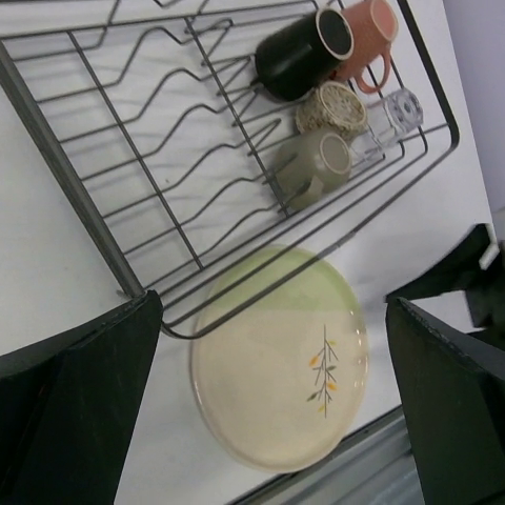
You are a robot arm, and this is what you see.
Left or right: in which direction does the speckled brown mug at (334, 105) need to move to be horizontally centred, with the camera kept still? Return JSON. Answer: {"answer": "left"}
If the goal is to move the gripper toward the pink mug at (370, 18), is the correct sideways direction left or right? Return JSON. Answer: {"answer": "right"}
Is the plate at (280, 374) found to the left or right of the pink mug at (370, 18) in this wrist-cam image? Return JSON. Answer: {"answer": "left"}
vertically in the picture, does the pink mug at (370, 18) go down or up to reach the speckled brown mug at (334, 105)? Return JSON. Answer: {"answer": "down"}
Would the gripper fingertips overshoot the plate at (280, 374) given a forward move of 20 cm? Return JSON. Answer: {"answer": true}
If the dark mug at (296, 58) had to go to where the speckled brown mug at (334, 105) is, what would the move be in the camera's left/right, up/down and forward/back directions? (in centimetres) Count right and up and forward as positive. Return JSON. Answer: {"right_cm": 4.0, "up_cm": -2.9, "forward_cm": 4.2}
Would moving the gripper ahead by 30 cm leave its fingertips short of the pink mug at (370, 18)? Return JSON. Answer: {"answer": true}
